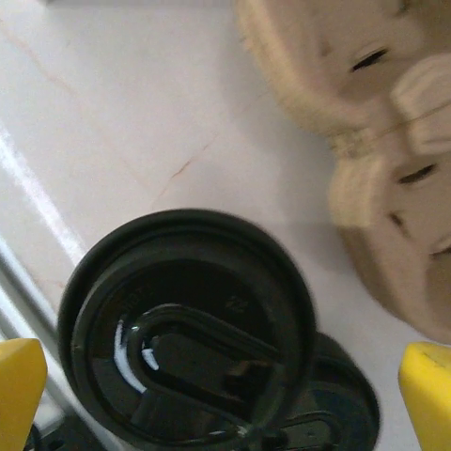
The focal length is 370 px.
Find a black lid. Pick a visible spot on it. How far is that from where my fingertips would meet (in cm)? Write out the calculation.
Where the fingertips would meet: at (222, 357), depth ≈ 9.4 cm
Black lid: at (186, 319), depth ≈ 11.1 cm
Forward = object depth − fingertip depth = 11.1 − 9.4 = 1.7 cm
Right of the fingertips ≈ -1.1 cm
Down from the fingertips ≈ -0.5 cm
Straight-line distance = √(forward² + right² + down²) = √(1.7² + (-1.1)² + (-0.5)²) = 2.1 cm
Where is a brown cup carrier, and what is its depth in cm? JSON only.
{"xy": [410, 82], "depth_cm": 14.9}
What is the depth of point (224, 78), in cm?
22.1
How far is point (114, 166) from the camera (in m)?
0.22
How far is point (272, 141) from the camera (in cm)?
22.7
